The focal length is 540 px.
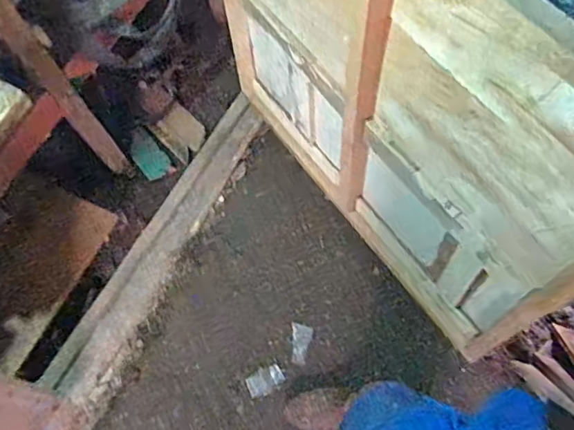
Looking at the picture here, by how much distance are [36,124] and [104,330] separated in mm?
580

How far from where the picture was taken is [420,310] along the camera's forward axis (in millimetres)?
1447

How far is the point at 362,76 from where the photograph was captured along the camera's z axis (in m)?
1.039

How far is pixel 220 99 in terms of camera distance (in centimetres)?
179.8

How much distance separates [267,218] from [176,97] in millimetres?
507

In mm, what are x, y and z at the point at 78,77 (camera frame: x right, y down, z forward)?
(-526, -346, 1362)

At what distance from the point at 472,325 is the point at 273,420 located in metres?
0.547

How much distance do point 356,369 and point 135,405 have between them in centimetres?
59.0

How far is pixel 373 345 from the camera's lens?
1464 millimetres

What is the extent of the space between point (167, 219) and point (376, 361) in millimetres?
739

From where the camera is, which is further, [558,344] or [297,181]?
[297,181]

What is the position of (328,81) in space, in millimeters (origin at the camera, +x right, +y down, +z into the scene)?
(92, -297, 1206)

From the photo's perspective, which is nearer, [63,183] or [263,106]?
[63,183]

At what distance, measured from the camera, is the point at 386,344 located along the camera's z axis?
146.1cm

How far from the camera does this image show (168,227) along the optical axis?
162.6cm

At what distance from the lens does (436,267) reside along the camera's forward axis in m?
1.264

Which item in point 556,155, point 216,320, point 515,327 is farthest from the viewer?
point 216,320

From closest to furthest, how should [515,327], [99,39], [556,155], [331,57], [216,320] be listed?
1. [556,155]
2. [515,327]
3. [331,57]
4. [99,39]
5. [216,320]

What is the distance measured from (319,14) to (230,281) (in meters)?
0.793

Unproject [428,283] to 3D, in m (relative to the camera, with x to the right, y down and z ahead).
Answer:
(0.349, 0.168, 1.334)

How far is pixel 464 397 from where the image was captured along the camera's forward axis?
4.533 feet

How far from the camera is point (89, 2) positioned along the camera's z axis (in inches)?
51.68

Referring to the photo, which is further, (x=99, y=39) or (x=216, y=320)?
(x=216, y=320)
